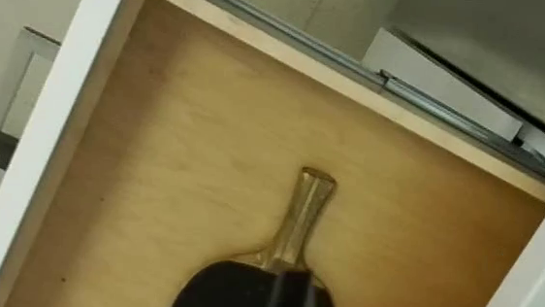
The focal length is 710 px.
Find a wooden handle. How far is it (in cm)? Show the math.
Location: (313, 188)
Edges: (280, 271), (318, 170)
Apparent span = √((318 − 280)² + (271 − 170)²) = 108 px
True span ≈ 9.8 cm
Distance from the camera = focal length × true span / apparent span = 710 × 9.8 / 108 = 64.4 cm
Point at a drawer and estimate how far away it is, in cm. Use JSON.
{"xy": [193, 106], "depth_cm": 58.1}
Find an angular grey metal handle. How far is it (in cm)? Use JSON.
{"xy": [34, 45], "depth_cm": 48.8}
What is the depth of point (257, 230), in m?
0.637
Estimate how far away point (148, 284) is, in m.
0.636
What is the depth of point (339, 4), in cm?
125.0
